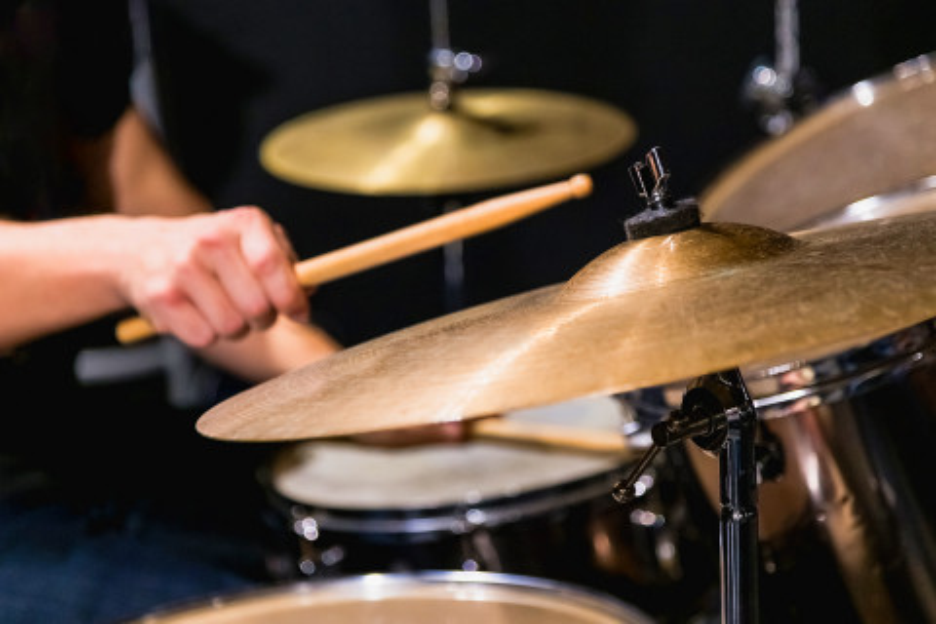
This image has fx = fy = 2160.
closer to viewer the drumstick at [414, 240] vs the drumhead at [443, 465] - The drumstick
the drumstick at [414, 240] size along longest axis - 0.4 metres
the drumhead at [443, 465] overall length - 0.3 metres
